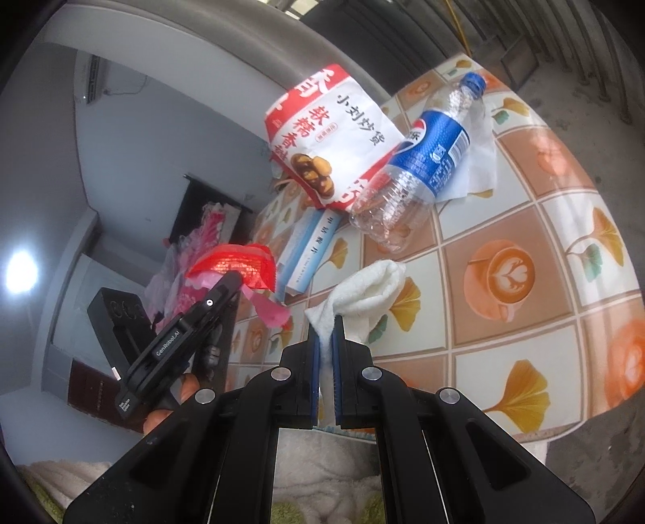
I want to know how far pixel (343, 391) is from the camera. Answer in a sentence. The photo places pixel (343, 391) at a depth of 7.3cm.
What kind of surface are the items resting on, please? A table with a patterned cover.
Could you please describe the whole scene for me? A dark gripper holds a piece of white cloth over a table with a patterned cover. On the table are an empty-looking plastic bottle, a red and white snack packet, a blue and white box and some red and pink plastic packaging. At the left, a hand is holding another black device, and a bright light shows against the wall or ceiling.
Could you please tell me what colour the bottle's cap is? The bottle's cap is blue.
